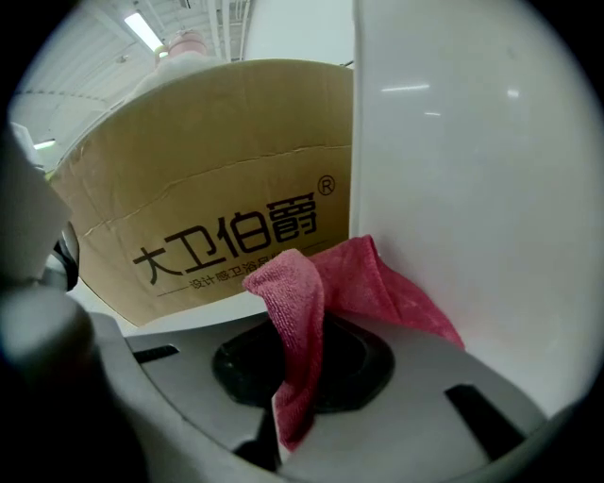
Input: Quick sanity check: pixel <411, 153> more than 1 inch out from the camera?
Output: Yep
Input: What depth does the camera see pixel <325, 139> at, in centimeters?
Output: Roughly 19 centimeters
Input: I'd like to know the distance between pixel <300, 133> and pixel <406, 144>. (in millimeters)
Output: Roughly 149 millimeters
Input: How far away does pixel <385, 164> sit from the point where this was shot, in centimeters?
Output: Roughly 9 centimeters
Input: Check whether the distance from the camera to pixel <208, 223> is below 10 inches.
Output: Yep
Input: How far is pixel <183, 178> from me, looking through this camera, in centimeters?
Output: Roughly 14 centimeters
